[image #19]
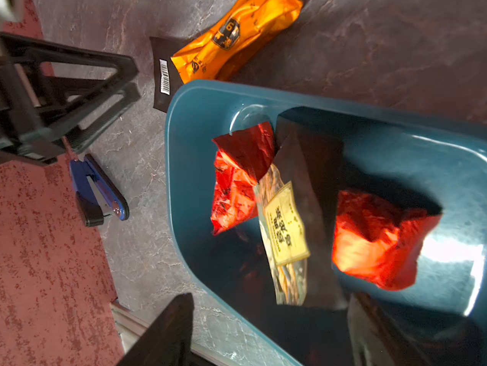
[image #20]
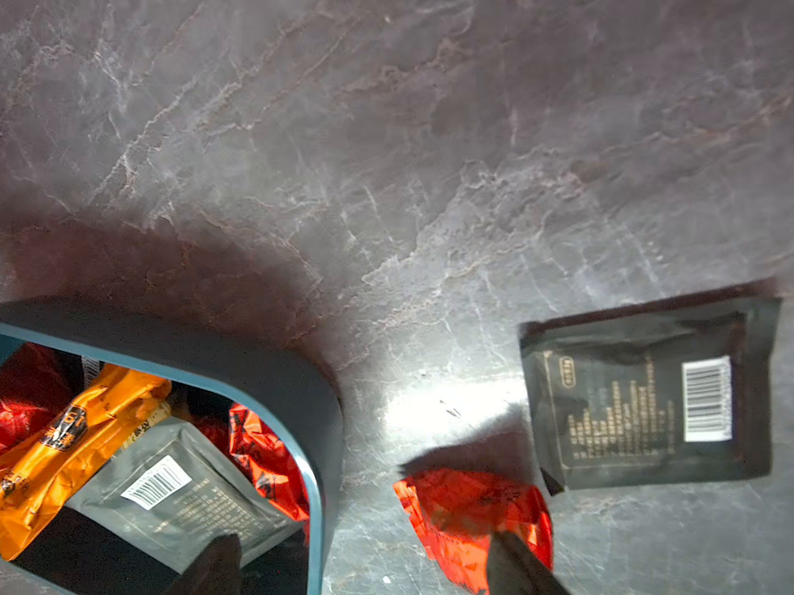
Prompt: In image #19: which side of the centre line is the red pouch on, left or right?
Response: right

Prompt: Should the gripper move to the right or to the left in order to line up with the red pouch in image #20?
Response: left

